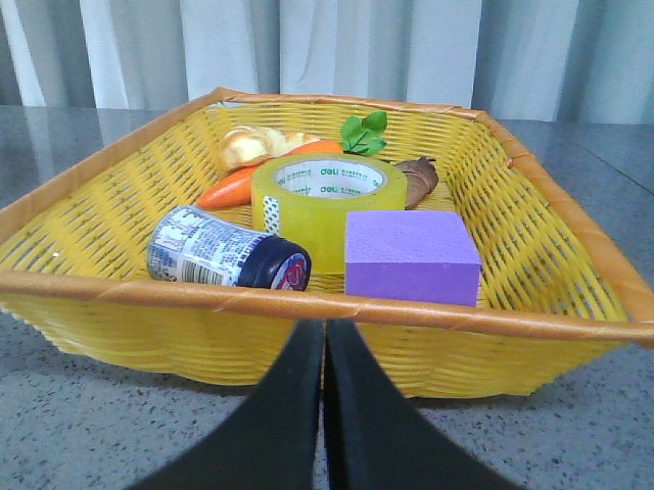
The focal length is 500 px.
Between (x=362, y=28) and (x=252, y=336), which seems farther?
(x=362, y=28)

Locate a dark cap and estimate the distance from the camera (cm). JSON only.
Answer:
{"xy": [268, 261], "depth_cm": 25.2}

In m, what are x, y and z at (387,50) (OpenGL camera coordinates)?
(0.088, 0.252, -0.695)

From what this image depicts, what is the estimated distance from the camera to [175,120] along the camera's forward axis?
420 mm

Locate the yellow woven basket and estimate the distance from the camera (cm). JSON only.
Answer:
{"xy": [572, 256], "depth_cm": 25.1}

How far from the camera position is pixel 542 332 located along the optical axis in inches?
6.98

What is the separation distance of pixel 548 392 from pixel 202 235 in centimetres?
19.3

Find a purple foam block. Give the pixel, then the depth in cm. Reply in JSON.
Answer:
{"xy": [411, 256], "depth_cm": 22.6}

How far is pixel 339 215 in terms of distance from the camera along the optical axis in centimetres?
30.6

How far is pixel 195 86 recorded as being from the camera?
737 mm

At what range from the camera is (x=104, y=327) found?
20.5 cm

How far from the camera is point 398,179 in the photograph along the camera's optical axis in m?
0.353

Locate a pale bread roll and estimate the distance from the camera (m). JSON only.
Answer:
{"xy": [250, 143], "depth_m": 0.405}

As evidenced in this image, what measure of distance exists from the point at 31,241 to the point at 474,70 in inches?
24.27

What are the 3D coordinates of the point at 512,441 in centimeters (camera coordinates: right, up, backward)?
(8.4, -9.3, -22.6)

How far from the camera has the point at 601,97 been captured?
71.8 cm

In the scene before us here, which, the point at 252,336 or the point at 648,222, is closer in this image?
the point at 252,336

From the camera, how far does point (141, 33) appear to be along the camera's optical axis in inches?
28.03

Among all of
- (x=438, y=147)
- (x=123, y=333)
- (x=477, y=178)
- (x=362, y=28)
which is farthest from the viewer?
(x=362, y=28)

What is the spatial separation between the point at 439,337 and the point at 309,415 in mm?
125
